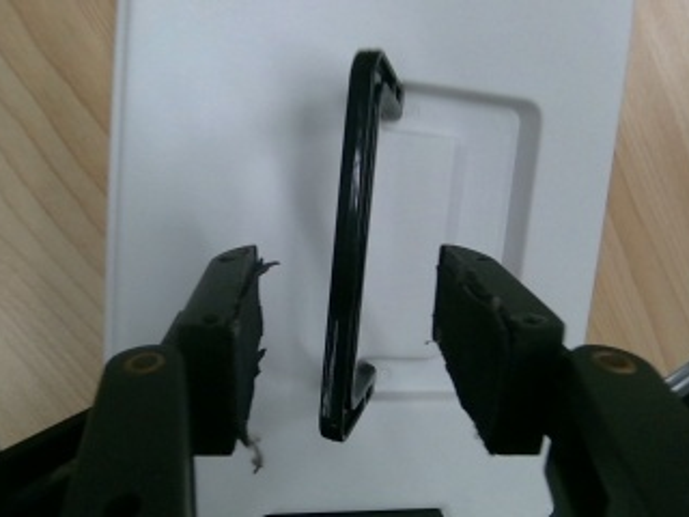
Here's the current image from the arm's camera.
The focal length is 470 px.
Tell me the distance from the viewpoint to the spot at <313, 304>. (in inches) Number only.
6.3
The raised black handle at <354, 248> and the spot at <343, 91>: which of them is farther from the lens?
spot at <343, 91>
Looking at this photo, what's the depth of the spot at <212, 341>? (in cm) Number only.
7.2
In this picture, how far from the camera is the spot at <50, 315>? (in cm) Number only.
16.4
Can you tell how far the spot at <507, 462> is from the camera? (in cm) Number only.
18.7
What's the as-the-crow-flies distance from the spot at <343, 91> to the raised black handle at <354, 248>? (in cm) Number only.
6.1
